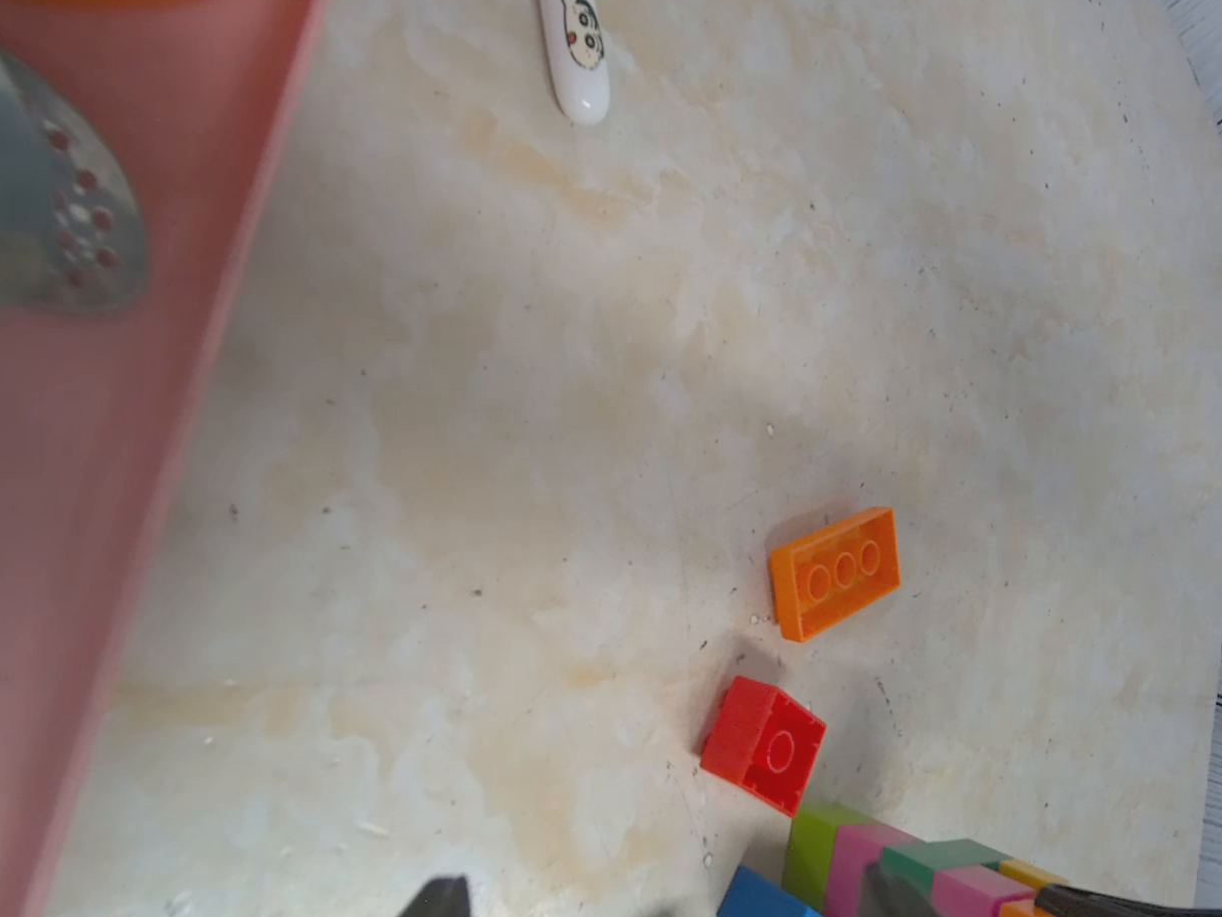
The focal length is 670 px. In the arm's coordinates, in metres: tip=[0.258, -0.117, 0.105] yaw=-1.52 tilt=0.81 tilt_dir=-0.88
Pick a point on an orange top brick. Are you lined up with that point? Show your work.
Orange top brick: pixel (837, 569)
Going straight down, the gripper lands at: (407, 728)
Error right in the picture ≈ 0.161 m
Error up in the picture ≈ 0.027 m
Picture right, in the arm's axes = (cos(yaw), sin(yaw)) = (cos(-1.52), sin(-1.52)) = (0.051, -0.999)
Picture up, in the arm's axes = (-sin(yaw), cos(yaw)) = (0.999, 0.051)
Move = error right * picture right + error up * picture up = 0.161 * (0.051, -0.999) + 0.027 * (0.999, 0.051) = (0.035, -0.159) m
New position = tip + move = (0.258, -0.117) + (0.035, -0.159) = (0.293, -0.276) m
Distance to move = sqrt(0.035^2 + (-0.159)^2) = 0.163 m
Lined up (within 0.02 m)? 0.163 >= 0.02, so no
